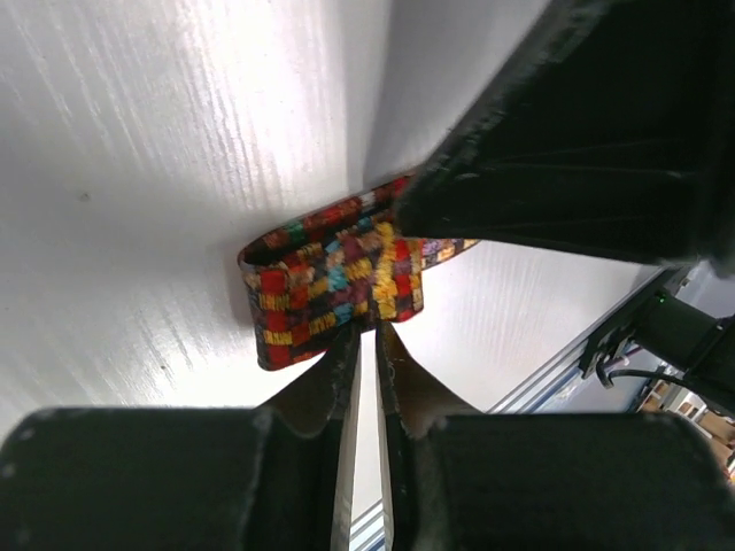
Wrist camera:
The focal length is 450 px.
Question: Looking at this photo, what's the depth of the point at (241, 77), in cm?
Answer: Depth: 10.4 cm.

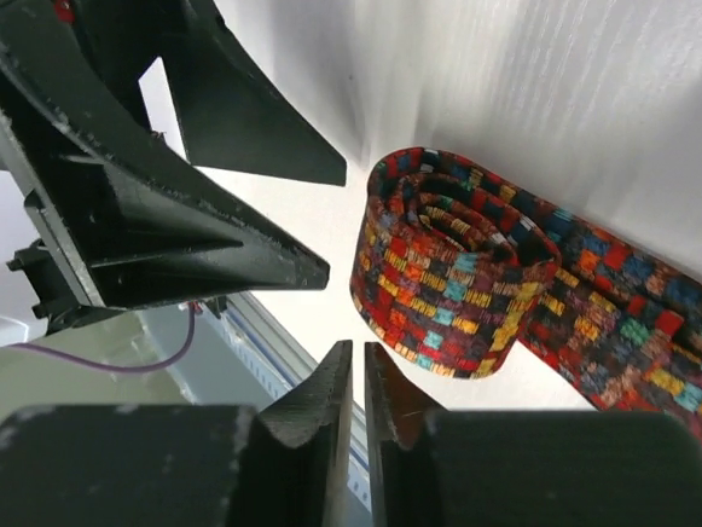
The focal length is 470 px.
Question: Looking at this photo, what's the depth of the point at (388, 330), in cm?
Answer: Depth: 17.3 cm.

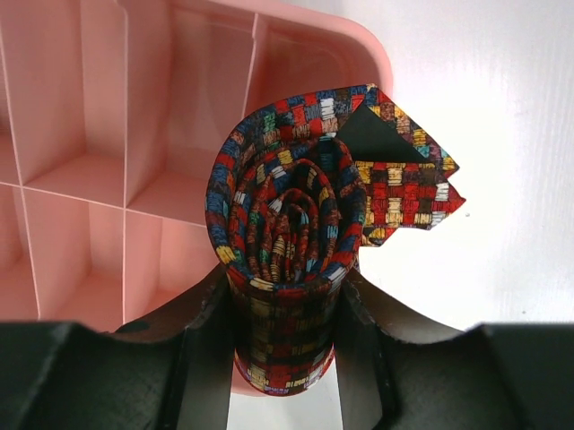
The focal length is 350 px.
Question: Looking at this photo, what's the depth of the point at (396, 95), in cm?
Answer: Depth: 23.4 cm.

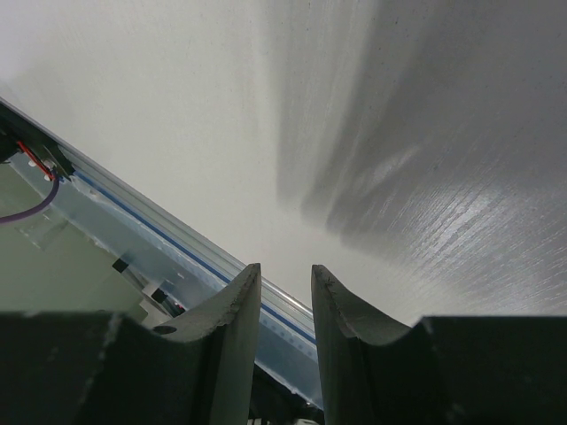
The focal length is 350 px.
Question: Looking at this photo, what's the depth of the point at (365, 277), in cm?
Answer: Depth: 17.9 cm.

